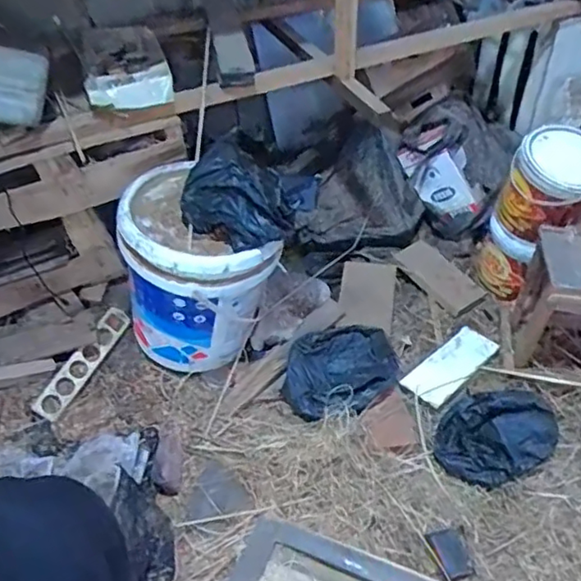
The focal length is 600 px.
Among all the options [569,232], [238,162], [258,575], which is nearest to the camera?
[258,575]

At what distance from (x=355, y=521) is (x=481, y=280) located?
0.692 m

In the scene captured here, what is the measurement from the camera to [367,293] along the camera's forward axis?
4.277 feet

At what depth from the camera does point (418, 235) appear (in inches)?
62.54

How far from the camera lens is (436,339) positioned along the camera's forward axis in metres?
1.363

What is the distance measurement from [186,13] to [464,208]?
0.821 metres

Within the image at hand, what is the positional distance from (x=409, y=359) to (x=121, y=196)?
69.2 centimetres

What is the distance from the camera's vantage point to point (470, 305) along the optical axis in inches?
55.38

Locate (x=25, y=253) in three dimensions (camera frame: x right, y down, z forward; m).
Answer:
(-0.549, -0.076, 1.243)

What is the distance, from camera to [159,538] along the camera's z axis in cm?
98.1

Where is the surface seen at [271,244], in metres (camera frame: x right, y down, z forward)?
(-0.033, -0.080, 1.043)

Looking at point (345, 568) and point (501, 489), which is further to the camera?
point (501, 489)

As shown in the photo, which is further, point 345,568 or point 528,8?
point 528,8

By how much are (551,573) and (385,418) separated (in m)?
0.370

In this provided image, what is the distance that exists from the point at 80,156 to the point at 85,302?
361 millimetres

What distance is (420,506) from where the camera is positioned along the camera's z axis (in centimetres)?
106.6

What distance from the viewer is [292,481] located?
1.074 metres

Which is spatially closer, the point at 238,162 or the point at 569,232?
the point at 238,162

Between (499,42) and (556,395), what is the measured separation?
3.274 ft

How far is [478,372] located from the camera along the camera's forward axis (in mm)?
1265

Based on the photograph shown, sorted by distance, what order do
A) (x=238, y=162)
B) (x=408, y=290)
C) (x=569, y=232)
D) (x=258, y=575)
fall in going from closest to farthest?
(x=258, y=575), (x=238, y=162), (x=569, y=232), (x=408, y=290)

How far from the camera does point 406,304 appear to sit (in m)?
1.433

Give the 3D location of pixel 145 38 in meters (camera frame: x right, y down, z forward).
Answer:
(-0.323, -0.561, 1.349)
